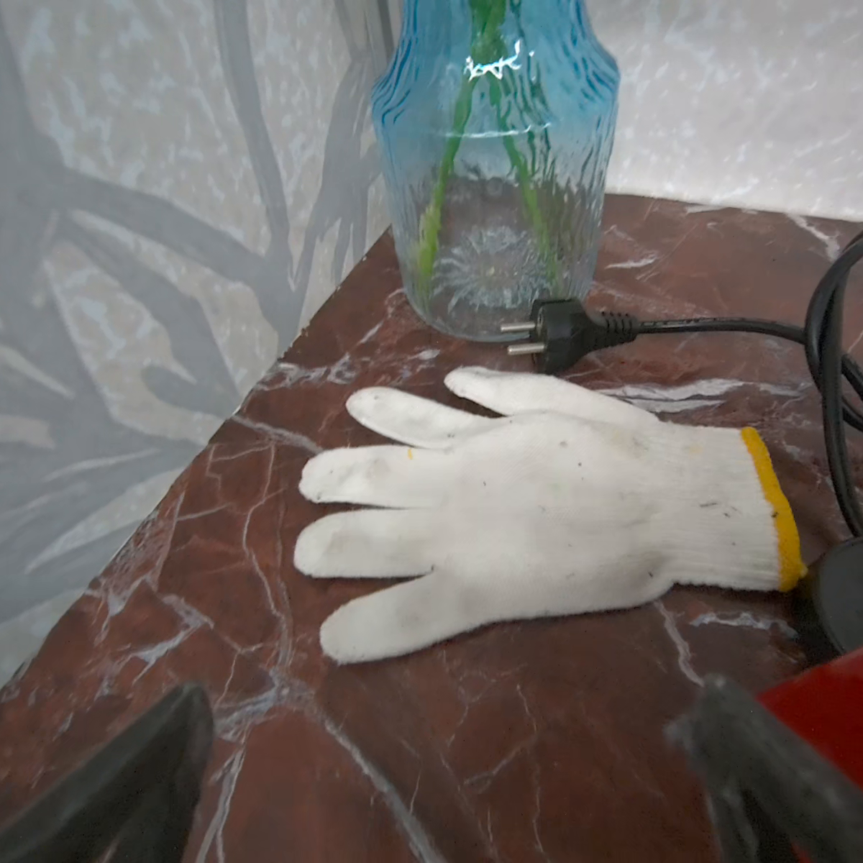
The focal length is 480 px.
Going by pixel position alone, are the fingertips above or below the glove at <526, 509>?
Below
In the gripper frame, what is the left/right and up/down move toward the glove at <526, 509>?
Right: 1.3 inches; down: 1.4 inches
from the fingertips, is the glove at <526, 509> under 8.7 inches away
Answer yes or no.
Yes
